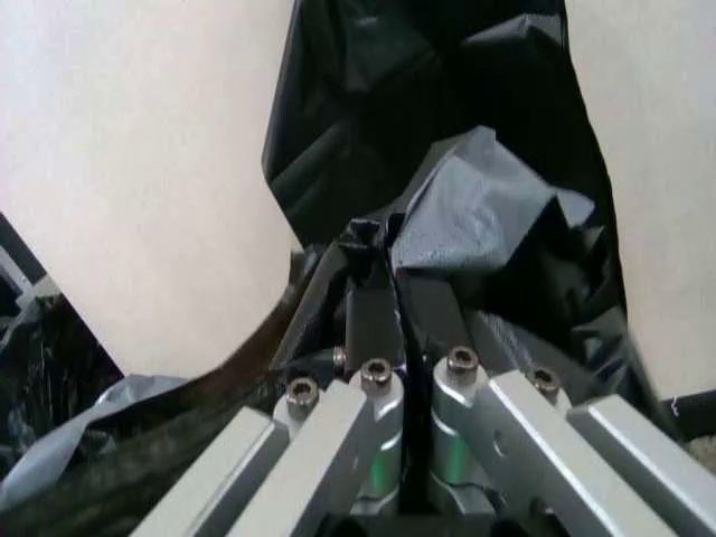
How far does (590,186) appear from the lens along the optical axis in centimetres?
28.5

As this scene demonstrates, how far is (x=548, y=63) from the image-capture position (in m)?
0.259

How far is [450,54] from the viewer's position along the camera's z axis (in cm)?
29.7

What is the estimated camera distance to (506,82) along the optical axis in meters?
0.282

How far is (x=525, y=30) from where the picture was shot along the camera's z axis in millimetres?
257

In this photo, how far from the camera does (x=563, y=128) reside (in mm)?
274

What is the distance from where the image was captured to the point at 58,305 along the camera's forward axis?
0.673 m

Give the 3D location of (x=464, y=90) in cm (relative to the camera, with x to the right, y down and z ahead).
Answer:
(9.5, -11.3, 30.6)

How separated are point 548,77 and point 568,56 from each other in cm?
1.5

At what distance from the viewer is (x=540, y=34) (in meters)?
0.252

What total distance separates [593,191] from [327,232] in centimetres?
23.1

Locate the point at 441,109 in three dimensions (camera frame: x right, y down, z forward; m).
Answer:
(0.079, -0.108, 0.325)

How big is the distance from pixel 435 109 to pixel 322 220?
131mm

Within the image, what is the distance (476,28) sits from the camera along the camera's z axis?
0.912 feet

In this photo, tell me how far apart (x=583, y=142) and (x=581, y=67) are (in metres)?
0.090

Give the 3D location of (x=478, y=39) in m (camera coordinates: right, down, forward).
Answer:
(0.097, -0.133, 0.280)
